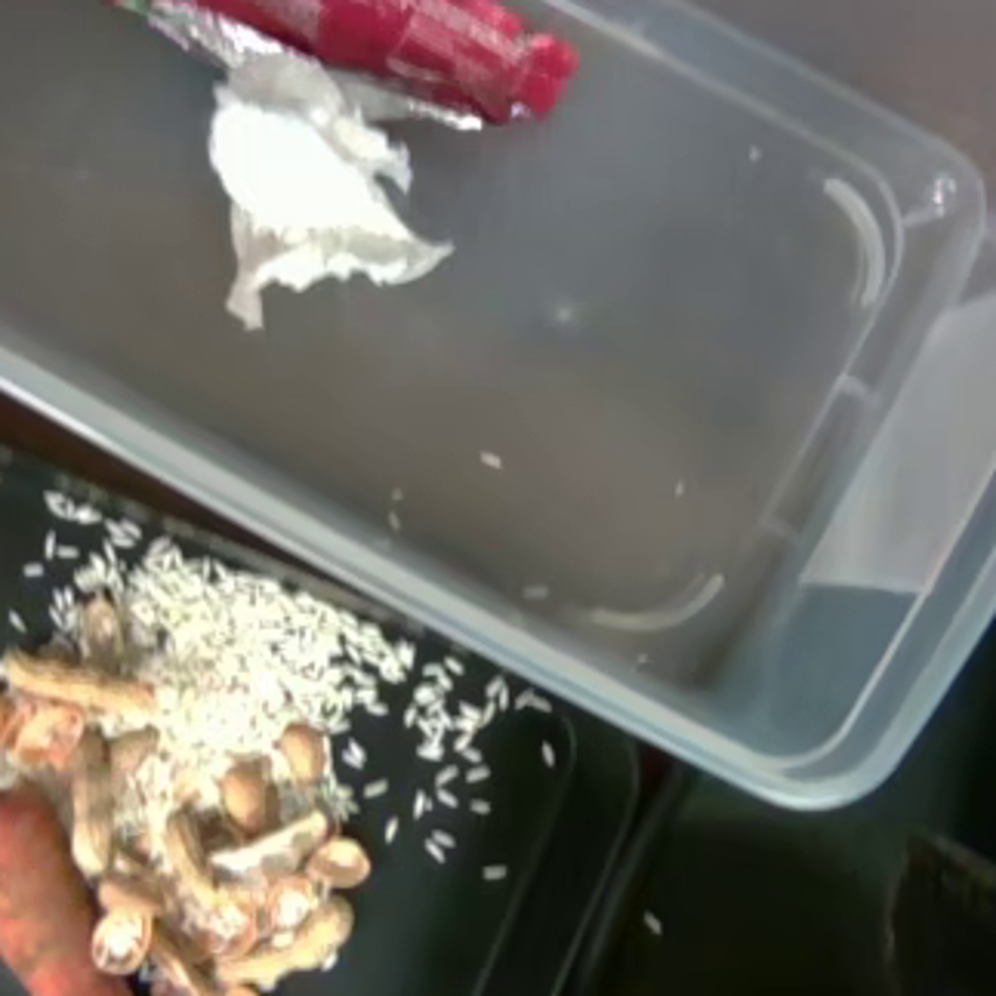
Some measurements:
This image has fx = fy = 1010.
In the image seen by the wrist camera, must the arm shift upward or downward to aim at the red wrapper?
up
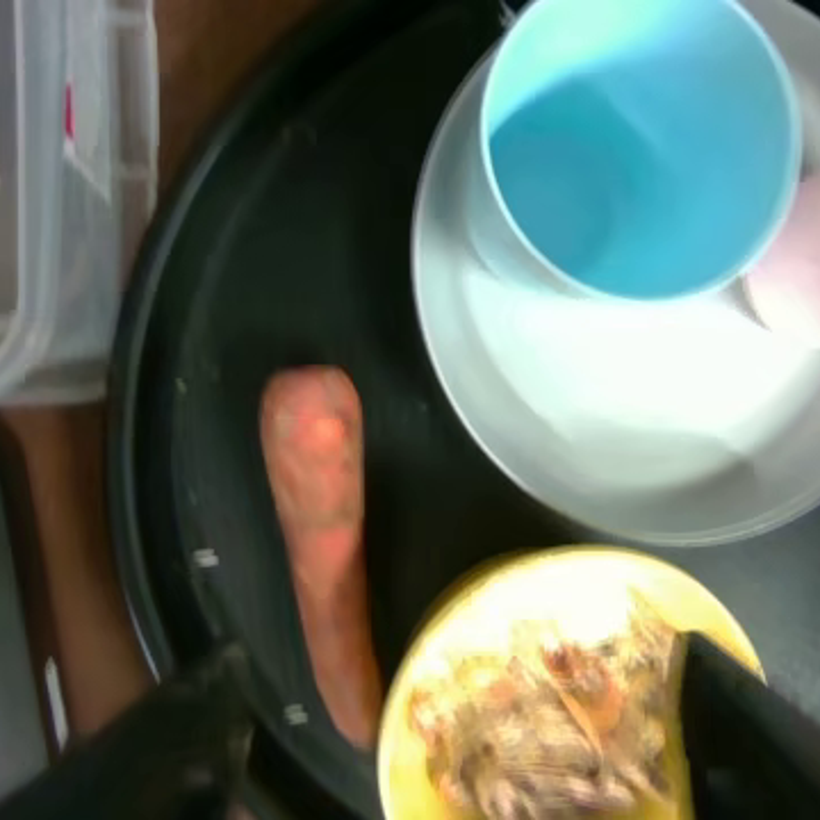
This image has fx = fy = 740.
In the image seen by the wrist camera, must the arm shift upward or downward to aim at the blue cup?
up
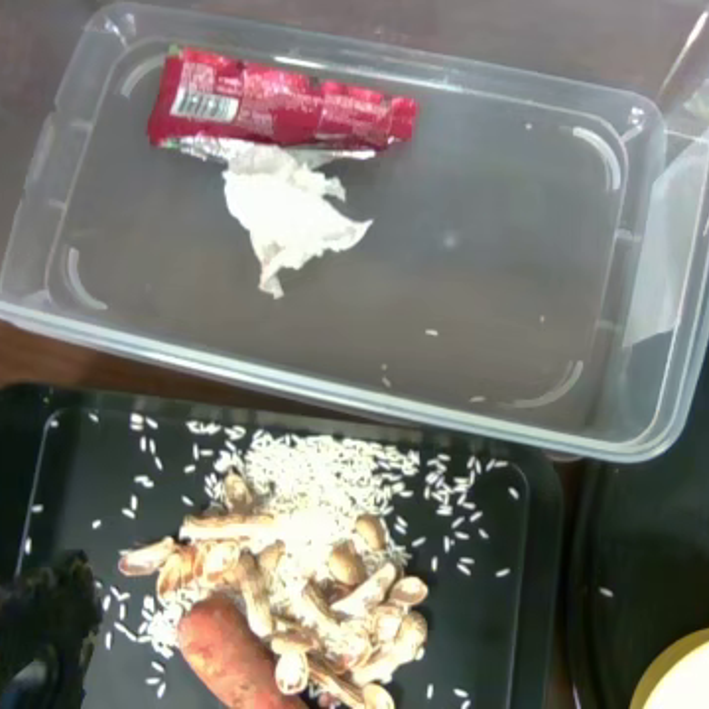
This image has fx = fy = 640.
In the image seen by the wrist camera, must the arm shift upward or downward to aim at the red wrapper?
up
